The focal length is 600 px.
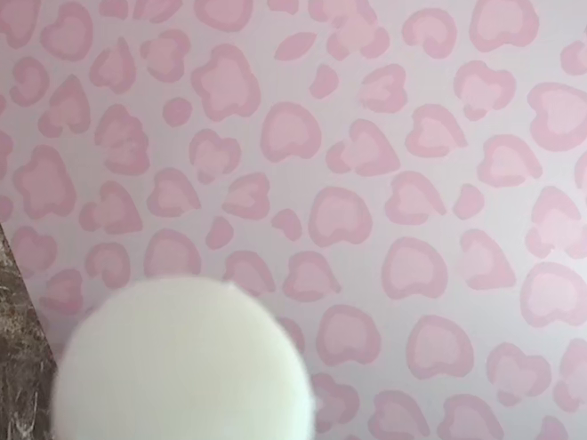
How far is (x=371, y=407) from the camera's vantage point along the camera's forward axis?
0.76m

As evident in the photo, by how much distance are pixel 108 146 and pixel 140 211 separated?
0.284 feet

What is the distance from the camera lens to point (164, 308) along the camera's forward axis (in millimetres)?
59

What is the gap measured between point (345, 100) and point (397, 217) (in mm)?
139

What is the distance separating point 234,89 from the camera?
28.22 inches

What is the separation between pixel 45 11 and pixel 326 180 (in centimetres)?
40.6

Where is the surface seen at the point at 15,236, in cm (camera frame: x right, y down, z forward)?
(-36.1, 2.2, 73.1)

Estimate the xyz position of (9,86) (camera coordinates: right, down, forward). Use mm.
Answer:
(-369, -158, 707)

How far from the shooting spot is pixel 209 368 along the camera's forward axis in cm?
5.6

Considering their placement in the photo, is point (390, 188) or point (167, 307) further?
point (390, 188)

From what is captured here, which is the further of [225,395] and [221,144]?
[221,144]

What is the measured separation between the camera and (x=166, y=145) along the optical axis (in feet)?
2.37

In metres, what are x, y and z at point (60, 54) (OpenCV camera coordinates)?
(-0.299, -0.195, 0.704)

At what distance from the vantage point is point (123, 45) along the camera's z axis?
2.314 ft

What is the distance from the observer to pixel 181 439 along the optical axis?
5.2 centimetres

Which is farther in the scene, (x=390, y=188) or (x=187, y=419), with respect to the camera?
(x=390, y=188)

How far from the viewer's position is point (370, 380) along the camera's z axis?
760 mm

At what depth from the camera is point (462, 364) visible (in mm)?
758

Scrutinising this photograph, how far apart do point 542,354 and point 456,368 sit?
0.09 metres

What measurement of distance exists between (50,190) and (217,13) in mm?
299

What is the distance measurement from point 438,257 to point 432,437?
189 mm
